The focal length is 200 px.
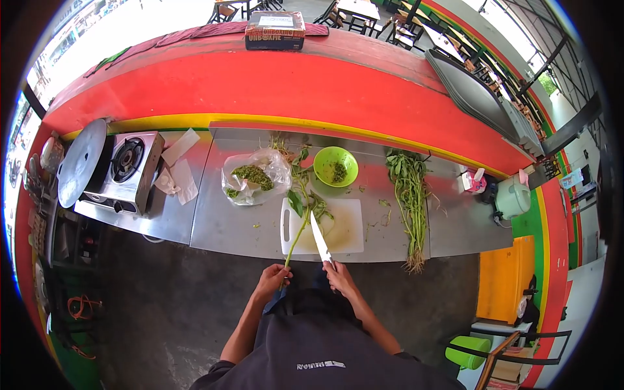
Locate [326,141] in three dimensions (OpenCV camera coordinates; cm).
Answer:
(7.5, -24.7, 88.4)

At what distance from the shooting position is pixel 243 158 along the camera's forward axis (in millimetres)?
602

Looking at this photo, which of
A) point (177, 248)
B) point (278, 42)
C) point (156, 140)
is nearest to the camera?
point (278, 42)

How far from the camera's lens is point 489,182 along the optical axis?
86.5 cm

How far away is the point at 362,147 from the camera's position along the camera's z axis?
0.891 meters

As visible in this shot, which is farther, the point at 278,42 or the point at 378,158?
the point at 378,158

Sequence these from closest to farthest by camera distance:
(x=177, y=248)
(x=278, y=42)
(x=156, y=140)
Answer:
(x=278, y=42), (x=156, y=140), (x=177, y=248)

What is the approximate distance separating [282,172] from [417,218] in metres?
0.607

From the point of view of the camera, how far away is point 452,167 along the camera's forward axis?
3.206ft

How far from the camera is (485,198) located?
0.897 m

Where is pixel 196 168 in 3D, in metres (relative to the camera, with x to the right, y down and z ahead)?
(-0.482, -0.116, 0.743)

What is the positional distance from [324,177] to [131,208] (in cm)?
83.6

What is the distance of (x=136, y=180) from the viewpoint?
57.5 cm

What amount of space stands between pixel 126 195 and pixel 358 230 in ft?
3.159

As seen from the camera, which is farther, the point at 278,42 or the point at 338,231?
the point at 338,231

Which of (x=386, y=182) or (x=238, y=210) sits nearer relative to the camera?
(x=238, y=210)

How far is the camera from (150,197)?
661 mm

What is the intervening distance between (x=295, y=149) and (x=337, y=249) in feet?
1.443

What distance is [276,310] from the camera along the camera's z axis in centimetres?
45.9

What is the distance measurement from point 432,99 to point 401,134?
24.5 cm

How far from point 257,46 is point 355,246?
2.469 ft

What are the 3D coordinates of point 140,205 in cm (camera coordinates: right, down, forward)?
(-67.9, 4.1, 58.2)

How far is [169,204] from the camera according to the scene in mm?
678
